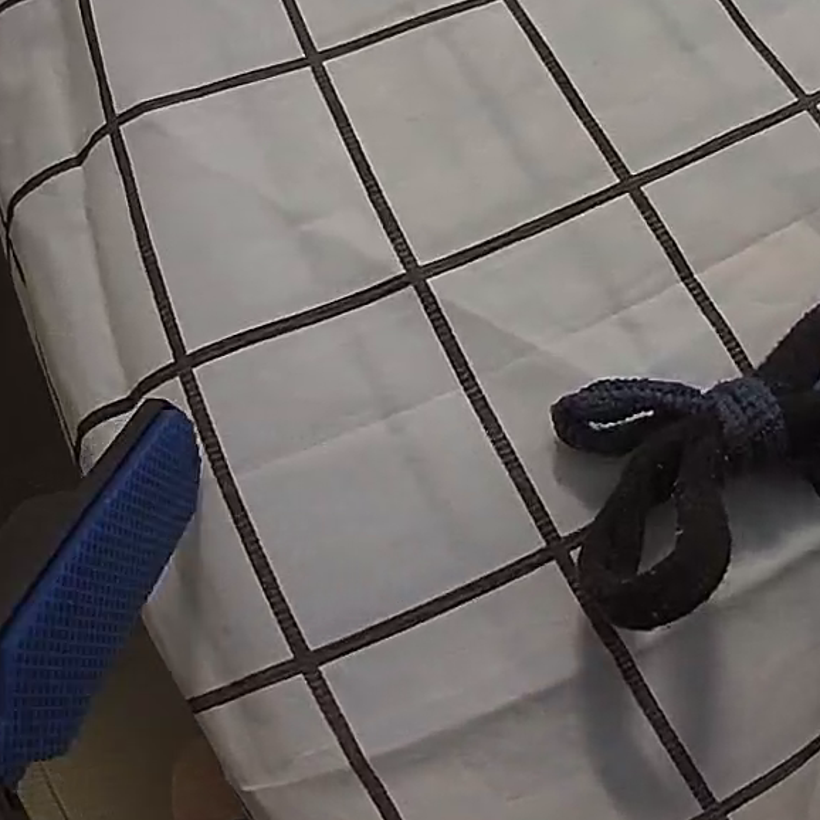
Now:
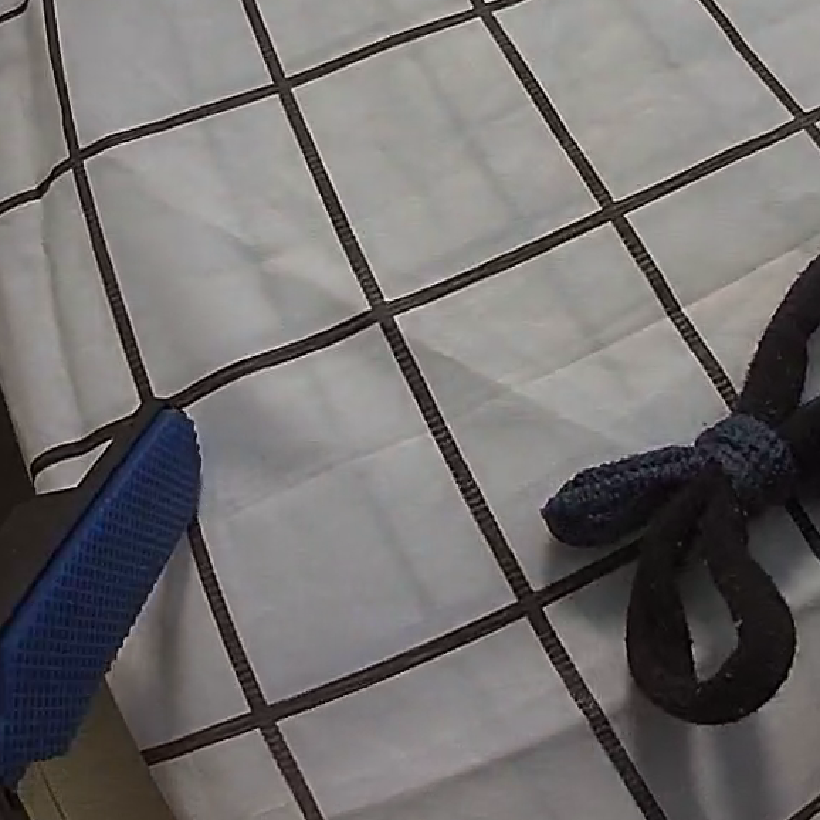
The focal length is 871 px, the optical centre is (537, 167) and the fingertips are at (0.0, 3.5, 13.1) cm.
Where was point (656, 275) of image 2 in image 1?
[670, 243]
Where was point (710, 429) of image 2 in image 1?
[719, 383]
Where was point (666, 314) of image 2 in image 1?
[679, 279]
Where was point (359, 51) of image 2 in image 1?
[388, 29]
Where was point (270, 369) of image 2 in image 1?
[307, 328]
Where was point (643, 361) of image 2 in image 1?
[660, 322]
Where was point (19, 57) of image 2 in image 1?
[52, 28]
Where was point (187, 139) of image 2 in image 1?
[224, 107]
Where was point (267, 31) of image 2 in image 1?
[297, 7]
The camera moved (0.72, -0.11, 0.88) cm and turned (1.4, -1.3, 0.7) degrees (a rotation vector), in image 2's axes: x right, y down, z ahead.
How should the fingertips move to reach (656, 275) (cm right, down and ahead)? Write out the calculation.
Match in image 1: (670, 243)
Lens distortion: small
Without the rotation = (670, 243) rotated by (-1.4, 1.3, -0.7) degrees = (692, 263)
Parallax in x = 692 − 656 = 36 px
Pixels from centre = 692 − 537 = 155 px
Depth = (focal length × move right − pixels from centre × move ahead) ÷ parallax = (871 × 0.72 − 155 × 0.88) ÷ 36 = (627.12 − 136.4) ÷ 36 = 490.72 ÷ 36 = 13.6 cm
Right of the camera = (x − centre x) × depth ÷ focal length = (656 − 537) × 13.6 ÷ 871 = 1.9 cm
Down from the camera = (y − centre y) × depth ÷ focal length = (275 − 167) × 13.6 ÷ 871 = 1.7 cm
Offset = (right, down, depth) − fingertips = (1.9, 1.7, 13.6) − (0.0, 3.5, 13.1) = (1.9, -1.8, 0.5) cm
Would the fingertips close on that exact spot? maybe
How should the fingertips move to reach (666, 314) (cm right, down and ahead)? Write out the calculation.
Match in image 1: (679, 279)
Lens distortion: small
Without the rotation = (679, 279) rotated by (-1.4, 1.3, -0.7) degrees = (701, 299)
Parallax in x = 701 − 666 = 35 px
Pixels from centre = 701 − 537 = 164 px
Depth = (focal length × move right − pixels from centre × move ahead) ÷ parallax = (871 × 0.72 − 164 × 0.88) ÷ 35 = (627.12 − 144.32) ÷ 35 = 482.8 ÷ 35 = 13.8 cm
Right of the camera = (x − centre x) × depth ÷ focal length = (666 − 537) × 13.8 ÷ 871 = 2.0 cm
Down from the camera = (y − centre y) × depth ÷ focal length = (314 − 167) × 13.8 ÷ 871 = 2.3 cm
Offset = (right, down, depth) − fingertips = (2.0, 2.3, 13.8) − (0.0, 3.5, 13.1) = (2.0, -1.2, 0.7) cm
Would the fingertips close on that exact spot? maybe
